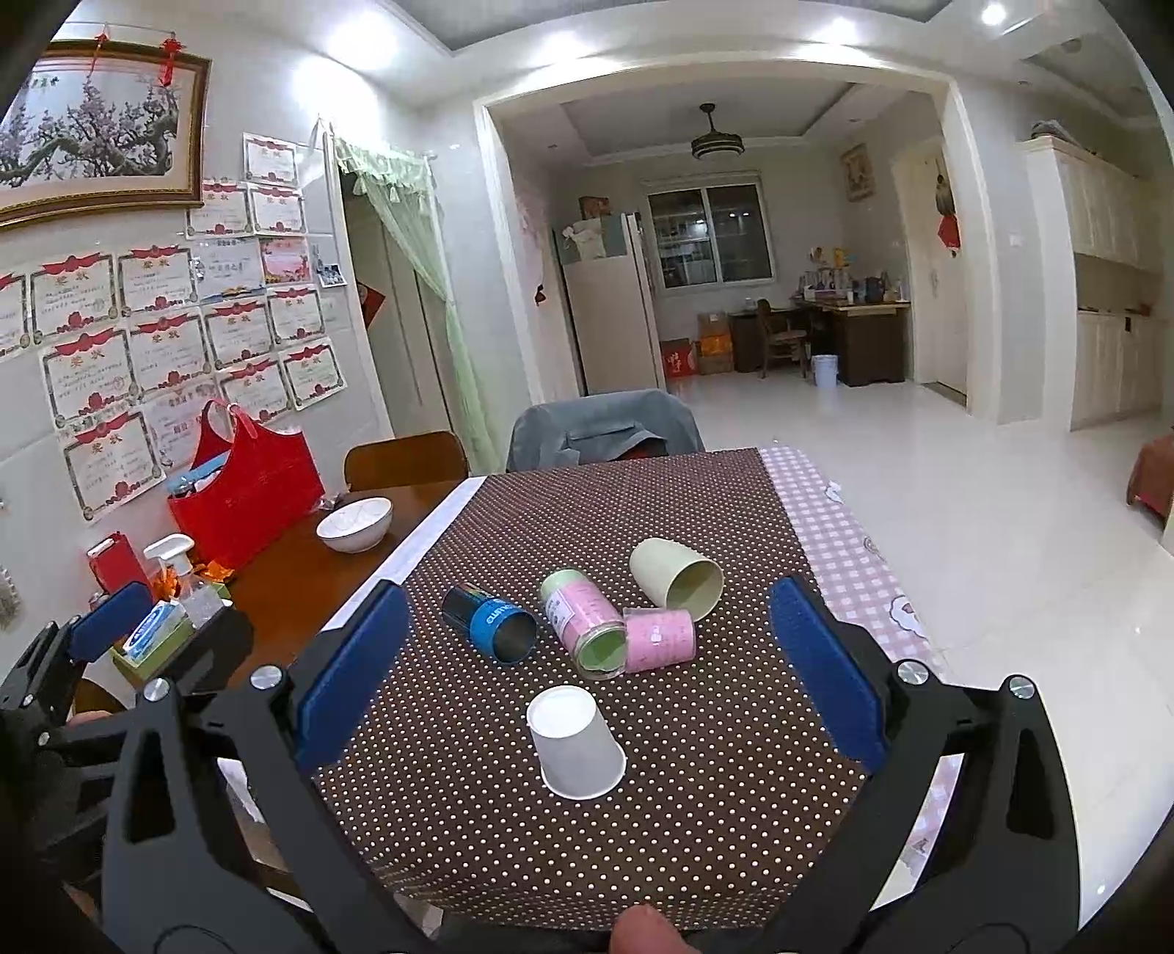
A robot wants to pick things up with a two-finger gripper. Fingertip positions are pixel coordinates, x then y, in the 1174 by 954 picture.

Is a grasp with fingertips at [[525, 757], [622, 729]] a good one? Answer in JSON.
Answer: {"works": true}

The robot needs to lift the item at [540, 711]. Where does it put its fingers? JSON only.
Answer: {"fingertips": [[523, 752], [619, 721]]}

